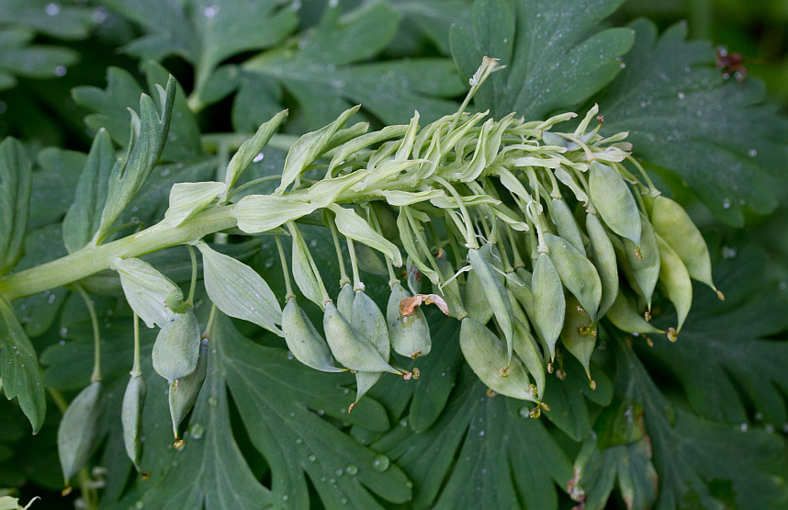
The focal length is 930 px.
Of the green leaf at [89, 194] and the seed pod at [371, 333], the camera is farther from the green leaf.
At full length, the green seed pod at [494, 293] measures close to 0.014 m.
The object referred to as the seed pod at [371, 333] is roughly 0.014 m long.
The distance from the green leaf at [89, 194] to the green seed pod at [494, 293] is 0.072 m.
